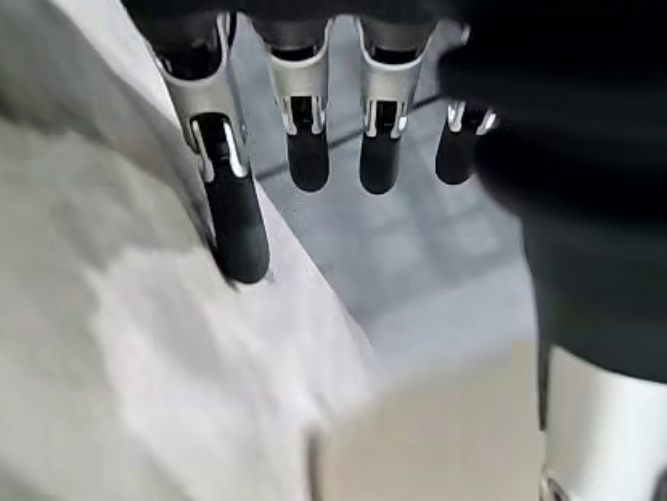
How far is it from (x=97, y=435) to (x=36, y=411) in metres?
0.01

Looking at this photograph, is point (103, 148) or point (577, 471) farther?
point (103, 148)

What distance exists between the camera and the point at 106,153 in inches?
4.28

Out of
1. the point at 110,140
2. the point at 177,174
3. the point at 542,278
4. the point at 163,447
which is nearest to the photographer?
the point at 542,278

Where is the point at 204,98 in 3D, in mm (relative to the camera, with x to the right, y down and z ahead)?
(-30, -35, 124)

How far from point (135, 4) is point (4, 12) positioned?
0.03 m

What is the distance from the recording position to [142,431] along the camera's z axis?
83 millimetres

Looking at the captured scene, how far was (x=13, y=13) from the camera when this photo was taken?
9.5 cm

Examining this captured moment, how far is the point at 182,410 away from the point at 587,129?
0.09 metres

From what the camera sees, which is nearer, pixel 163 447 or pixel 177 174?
pixel 163 447

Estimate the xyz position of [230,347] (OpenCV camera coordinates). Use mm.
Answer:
(-28, 27, 136)

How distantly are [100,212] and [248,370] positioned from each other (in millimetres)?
64

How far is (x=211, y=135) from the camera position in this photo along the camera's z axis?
0.13 m

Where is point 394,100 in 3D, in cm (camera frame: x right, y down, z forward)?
(2.0, -4.8, 16.3)

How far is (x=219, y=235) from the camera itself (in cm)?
14.8

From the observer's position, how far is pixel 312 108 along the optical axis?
0.17m

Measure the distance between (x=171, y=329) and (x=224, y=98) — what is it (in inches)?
2.24

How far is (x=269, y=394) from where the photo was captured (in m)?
0.15

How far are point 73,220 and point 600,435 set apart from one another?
9.0 centimetres

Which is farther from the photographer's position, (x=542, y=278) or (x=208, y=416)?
(x=208, y=416)

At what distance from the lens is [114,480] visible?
0.237ft

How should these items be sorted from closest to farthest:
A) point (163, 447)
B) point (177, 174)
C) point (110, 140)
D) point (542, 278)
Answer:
point (542, 278) < point (163, 447) < point (110, 140) < point (177, 174)

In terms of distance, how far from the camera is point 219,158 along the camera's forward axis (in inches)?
5.24
